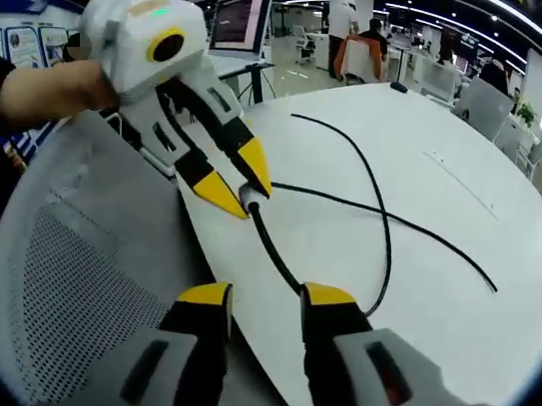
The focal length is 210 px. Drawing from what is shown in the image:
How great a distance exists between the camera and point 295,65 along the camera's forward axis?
4213mm

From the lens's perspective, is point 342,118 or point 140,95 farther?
point 342,118

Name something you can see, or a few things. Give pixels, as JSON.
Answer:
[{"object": "black cable", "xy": [383, 213]}]

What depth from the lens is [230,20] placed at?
52.5 cm

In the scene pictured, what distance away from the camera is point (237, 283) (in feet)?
0.865

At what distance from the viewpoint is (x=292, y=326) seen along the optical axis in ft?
0.734

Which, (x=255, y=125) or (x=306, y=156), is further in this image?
(x=255, y=125)

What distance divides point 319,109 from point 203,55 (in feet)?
1.812

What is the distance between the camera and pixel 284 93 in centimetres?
298.8

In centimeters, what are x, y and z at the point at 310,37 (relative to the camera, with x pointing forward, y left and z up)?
(381.5, -95.9, 392.5)

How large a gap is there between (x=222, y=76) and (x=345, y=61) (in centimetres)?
280.4

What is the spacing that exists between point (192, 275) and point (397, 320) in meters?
0.296

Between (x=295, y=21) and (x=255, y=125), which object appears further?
(x=295, y=21)

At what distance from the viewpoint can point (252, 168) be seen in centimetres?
16.5

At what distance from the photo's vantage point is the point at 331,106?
62.5 centimetres

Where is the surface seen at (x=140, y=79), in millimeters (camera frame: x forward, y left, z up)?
(95, 81, 76)

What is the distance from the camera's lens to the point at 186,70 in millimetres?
132

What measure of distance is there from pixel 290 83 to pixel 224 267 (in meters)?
3.756
